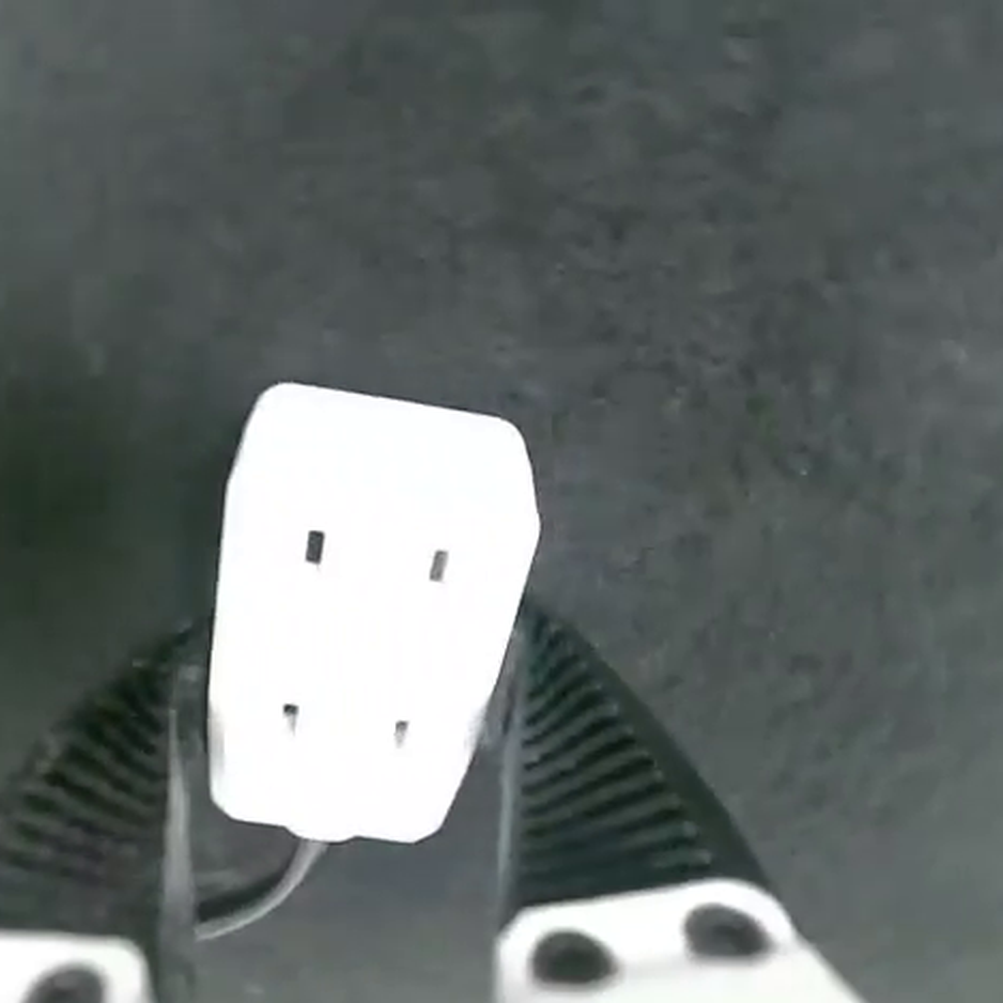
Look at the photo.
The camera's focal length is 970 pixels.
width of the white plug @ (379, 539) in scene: 0.03 meters
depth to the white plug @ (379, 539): 0.10 meters
